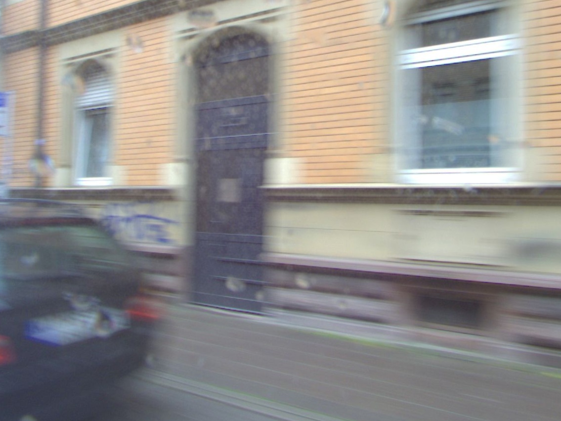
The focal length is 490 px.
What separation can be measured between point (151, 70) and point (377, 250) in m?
4.20

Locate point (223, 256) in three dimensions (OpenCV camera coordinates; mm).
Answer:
(-768, 581, 6532)

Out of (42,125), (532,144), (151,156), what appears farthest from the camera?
(42,125)

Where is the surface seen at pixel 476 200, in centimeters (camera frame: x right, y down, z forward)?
(187, -10, 468)

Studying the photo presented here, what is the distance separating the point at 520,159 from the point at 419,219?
43.1 inches

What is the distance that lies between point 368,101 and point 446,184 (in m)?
1.19

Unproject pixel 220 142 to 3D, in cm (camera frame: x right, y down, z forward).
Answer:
(-81, -88, 652)

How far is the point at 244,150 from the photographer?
21.1 feet

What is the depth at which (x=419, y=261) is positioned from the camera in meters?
5.00

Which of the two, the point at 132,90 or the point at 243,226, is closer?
the point at 243,226

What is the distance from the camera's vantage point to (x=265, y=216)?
6.22 meters

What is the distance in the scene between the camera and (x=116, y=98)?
7441mm

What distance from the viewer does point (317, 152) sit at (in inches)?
220

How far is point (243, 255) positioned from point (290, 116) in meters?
1.83

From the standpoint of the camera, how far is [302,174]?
571 cm

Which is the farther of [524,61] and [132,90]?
[132,90]

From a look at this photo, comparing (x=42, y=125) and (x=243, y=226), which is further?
(x=42, y=125)

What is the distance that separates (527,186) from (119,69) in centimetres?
590

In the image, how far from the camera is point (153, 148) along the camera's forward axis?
22.9 feet

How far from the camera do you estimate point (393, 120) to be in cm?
518

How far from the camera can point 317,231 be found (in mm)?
5633

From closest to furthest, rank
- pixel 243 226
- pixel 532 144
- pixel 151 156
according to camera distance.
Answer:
pixel 532 144, pixel 243 226, pixel 151 156

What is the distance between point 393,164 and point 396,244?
0.81 meters
